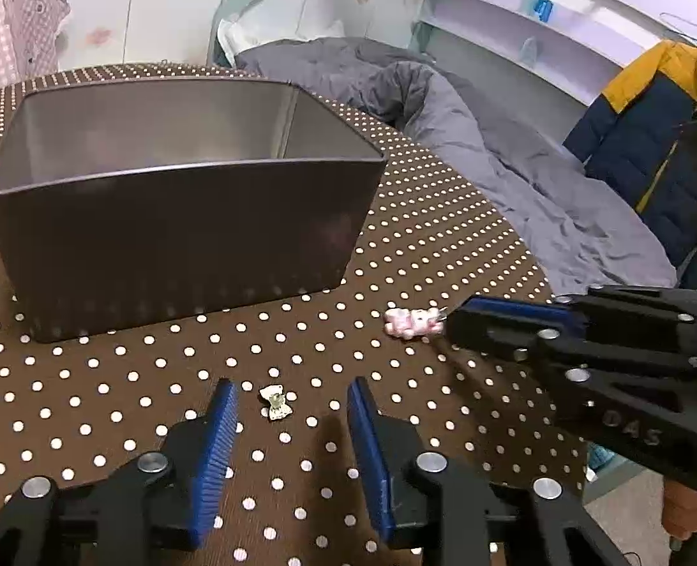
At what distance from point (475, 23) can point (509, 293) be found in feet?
6.401

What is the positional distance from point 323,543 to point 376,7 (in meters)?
2.134

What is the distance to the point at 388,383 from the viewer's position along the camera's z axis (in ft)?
0.503

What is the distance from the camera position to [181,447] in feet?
0.250

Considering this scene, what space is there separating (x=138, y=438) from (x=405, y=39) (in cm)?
228.5

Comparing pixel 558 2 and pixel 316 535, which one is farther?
pixel 558 2

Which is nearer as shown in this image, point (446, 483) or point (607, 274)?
point (446, 483)

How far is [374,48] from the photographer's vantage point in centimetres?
141.6

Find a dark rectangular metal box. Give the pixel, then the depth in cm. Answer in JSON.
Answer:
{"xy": [175, 254], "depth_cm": 12.0}

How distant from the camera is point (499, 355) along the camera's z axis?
0.474ft

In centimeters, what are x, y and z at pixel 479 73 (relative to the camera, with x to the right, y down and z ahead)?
(67.7, -102.3, 168.8)

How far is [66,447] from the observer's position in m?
0.092

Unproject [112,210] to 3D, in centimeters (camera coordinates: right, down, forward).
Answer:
(-6.6, -2.1, 9.6)

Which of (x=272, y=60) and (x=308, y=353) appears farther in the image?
(x=272, y=60)

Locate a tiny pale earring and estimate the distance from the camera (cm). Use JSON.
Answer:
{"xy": [276, 404], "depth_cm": 12.7}

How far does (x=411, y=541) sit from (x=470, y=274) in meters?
0.186

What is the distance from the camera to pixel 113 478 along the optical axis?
0.060 meters

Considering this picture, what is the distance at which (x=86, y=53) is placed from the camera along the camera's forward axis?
1082mm

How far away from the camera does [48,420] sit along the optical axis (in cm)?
9.5
